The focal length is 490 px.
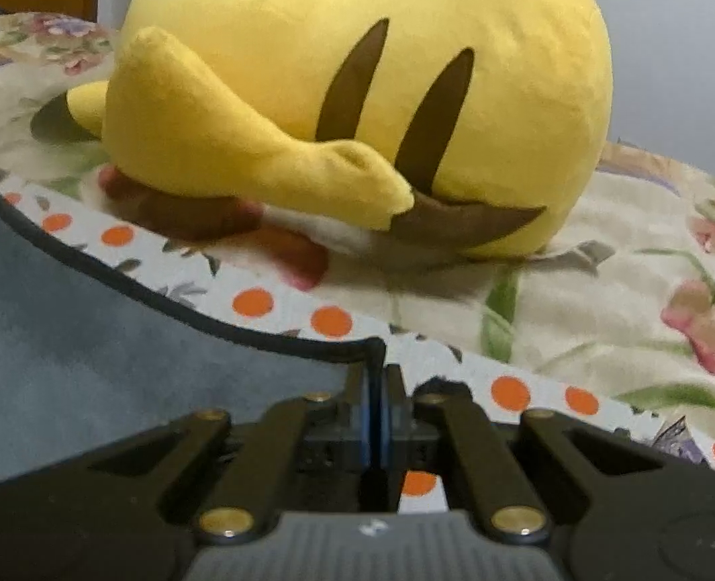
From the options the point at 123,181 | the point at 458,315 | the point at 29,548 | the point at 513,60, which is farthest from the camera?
the point at 123,181

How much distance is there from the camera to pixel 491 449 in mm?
76

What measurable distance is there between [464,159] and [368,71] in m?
0.080

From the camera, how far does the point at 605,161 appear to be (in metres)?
0.540

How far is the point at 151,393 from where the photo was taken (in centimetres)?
18.7

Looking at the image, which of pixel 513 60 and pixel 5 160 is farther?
pixel 5 160

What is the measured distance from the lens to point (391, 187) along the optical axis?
0.274m

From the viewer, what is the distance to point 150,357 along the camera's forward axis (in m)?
0.203

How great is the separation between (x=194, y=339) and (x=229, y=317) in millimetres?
30

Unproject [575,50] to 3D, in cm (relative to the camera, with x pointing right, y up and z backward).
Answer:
(12.9, 14.1, -24.8)

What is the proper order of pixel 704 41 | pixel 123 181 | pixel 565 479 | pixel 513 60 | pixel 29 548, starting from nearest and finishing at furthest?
1. pixel 29 548
2. pixel 565 479
3. pixel 513 60
4. pixel 123 181
5. pixel 704 41

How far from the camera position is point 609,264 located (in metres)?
0.380

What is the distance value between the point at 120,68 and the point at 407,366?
223mm

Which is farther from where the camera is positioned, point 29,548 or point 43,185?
point 43,185

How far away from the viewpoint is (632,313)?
33.5 centimetres

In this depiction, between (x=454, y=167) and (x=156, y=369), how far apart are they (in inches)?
7.79

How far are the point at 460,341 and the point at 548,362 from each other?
2.27 inches

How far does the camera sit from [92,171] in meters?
0.361

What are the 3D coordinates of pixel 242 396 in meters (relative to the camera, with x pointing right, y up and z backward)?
(-0.045, -0.042, -0.188)

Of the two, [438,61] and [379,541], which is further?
[438,61]

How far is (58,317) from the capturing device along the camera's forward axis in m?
0.206

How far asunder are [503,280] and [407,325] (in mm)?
85

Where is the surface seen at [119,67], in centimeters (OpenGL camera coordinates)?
(-13.5, 12.2, -23.5)
